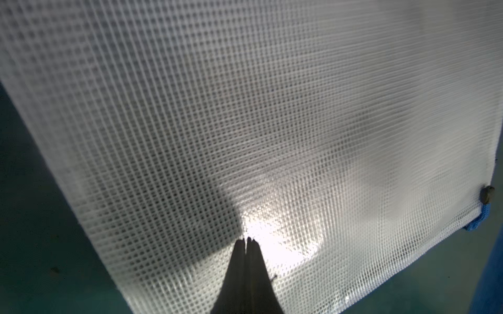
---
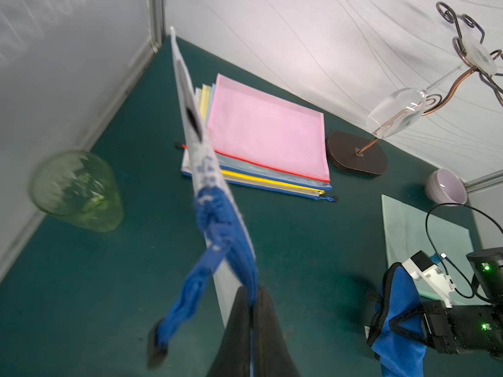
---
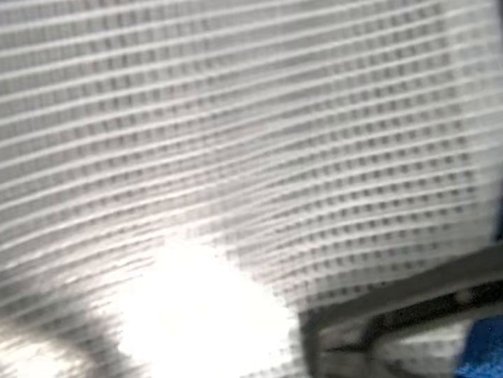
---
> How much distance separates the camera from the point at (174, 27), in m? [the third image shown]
0.090
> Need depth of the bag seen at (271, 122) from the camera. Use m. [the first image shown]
0.089
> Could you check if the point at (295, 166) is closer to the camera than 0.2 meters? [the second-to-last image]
No
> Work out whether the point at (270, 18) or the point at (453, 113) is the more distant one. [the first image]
point at (453, 113)
